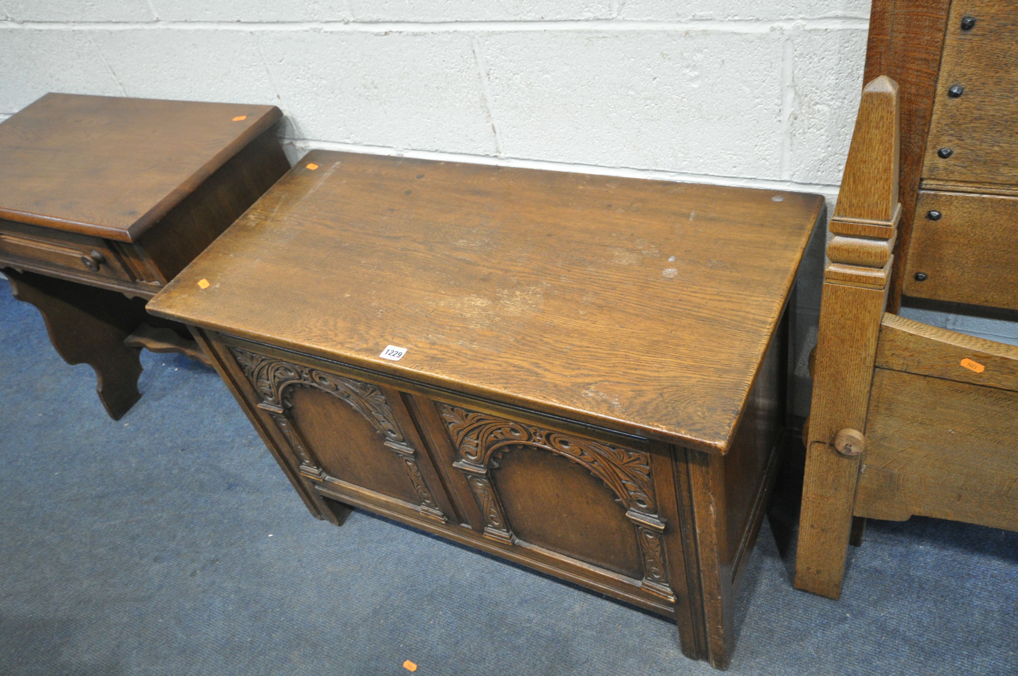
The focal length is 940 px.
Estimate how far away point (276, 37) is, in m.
1.81
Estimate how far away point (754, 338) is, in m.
1.28
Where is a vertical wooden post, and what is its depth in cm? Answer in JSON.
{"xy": [848, 336], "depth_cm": 125.9}
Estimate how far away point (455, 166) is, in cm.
179.7
